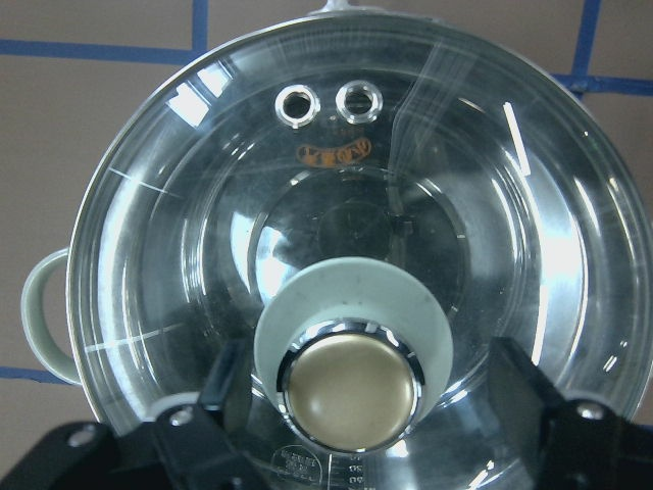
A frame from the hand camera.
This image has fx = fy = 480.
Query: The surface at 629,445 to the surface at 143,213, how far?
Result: Roughly 179 millimetres
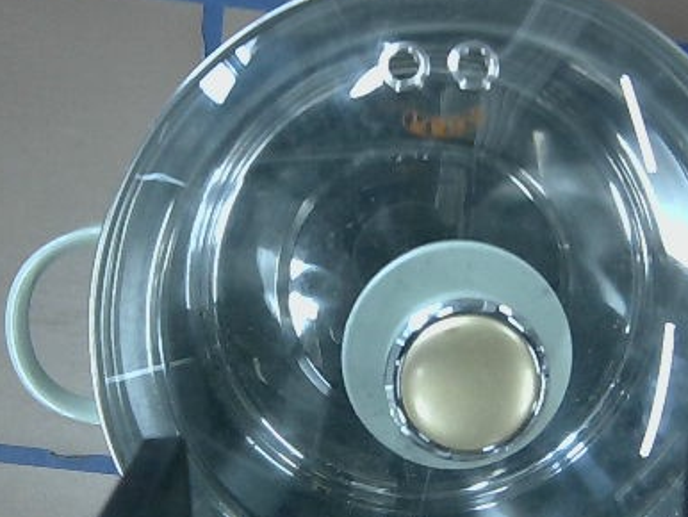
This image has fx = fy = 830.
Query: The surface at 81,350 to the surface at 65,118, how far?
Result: Roughly 115 millimetres
